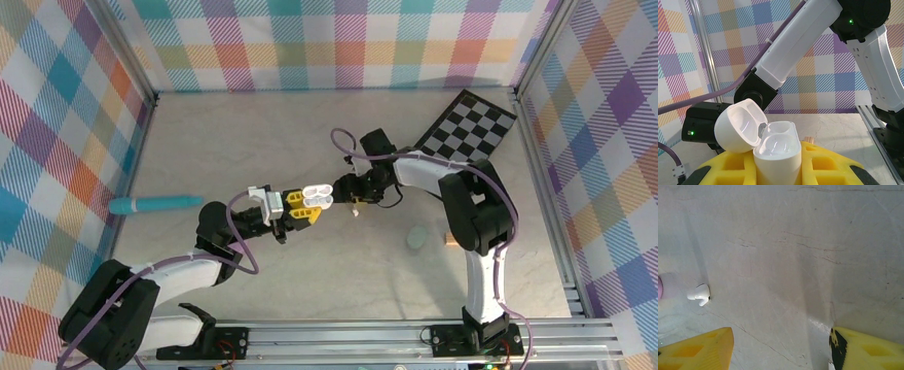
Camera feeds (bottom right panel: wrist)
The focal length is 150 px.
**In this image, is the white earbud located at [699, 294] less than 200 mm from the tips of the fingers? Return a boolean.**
True

